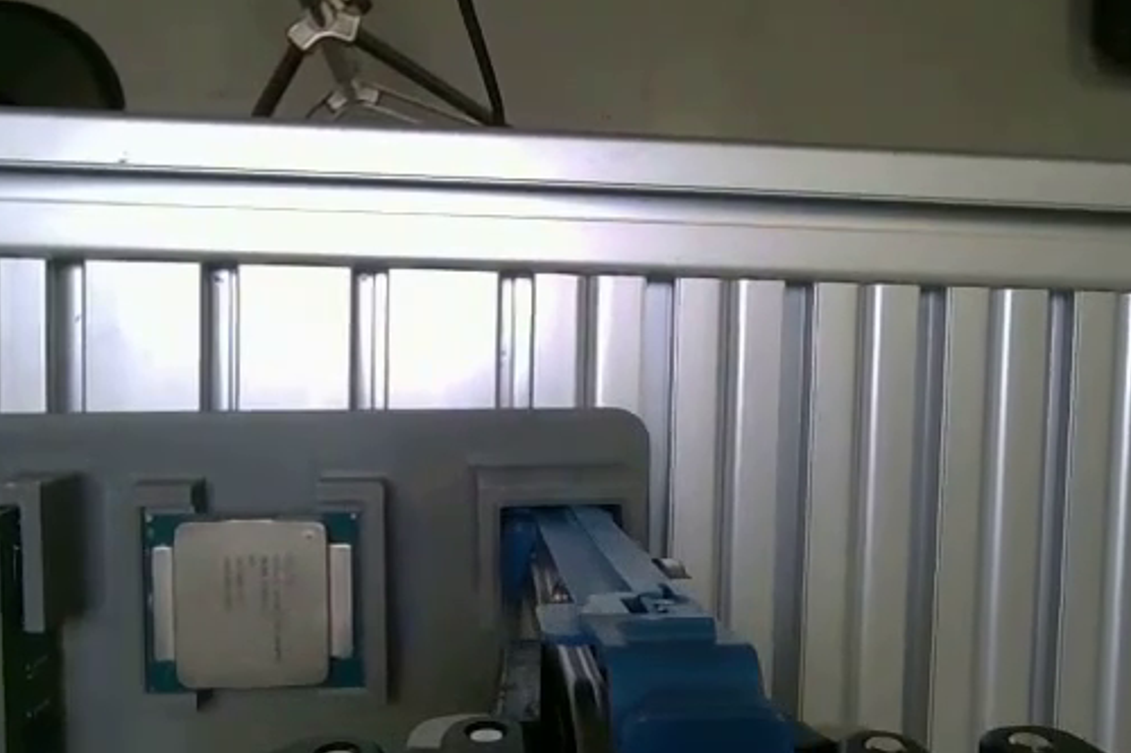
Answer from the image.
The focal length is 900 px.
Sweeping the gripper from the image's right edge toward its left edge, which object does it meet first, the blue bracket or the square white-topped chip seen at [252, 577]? The blue bracket.
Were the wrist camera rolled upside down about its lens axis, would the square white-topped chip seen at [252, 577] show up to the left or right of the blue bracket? Right.
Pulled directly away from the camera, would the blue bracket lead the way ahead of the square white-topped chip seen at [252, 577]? No.
